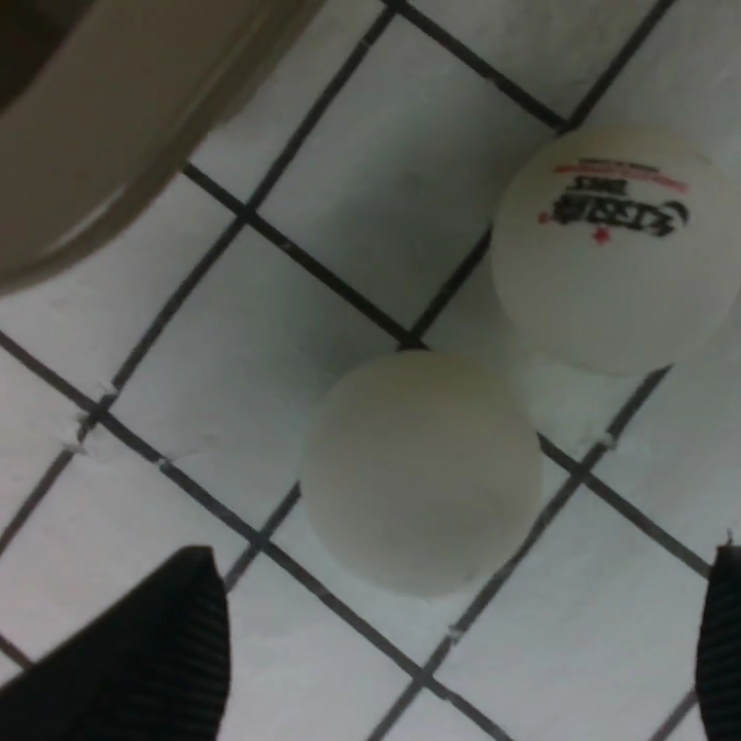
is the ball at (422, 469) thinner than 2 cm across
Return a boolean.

False

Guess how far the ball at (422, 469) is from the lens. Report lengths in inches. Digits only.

5.4

